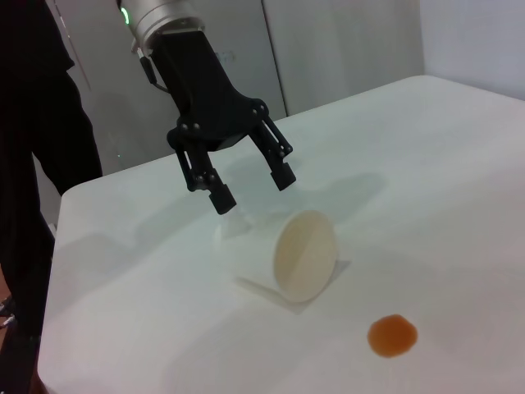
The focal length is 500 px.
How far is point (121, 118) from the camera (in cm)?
200.7
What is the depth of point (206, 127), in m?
0.384
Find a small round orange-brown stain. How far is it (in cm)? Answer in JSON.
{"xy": [392, 334], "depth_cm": 33.8}
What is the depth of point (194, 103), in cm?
38.2
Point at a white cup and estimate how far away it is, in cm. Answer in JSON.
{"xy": [296, 246], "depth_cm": 39.3}
